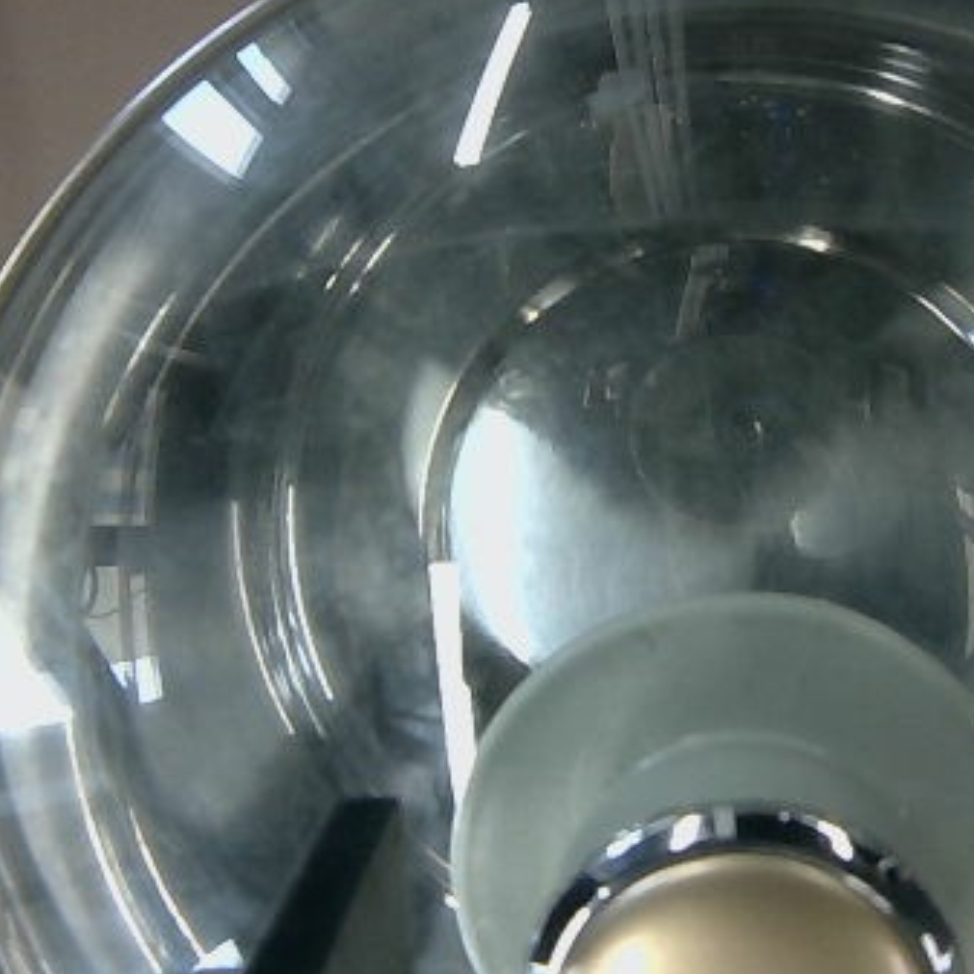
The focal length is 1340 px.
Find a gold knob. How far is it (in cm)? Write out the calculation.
Position in the image: (735, 940)
Edge pixels: (579, 939), (903, 939)
Span in the image = 903 − 579 = 324 px
True span ≈ 3.2 cm
Distance = focal length × true span ÷ span in the image = 1340 × 3.2 ÷ 324 = 13.2 cm
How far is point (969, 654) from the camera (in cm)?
27.7
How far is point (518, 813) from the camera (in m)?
0.151
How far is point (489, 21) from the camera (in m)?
0.195
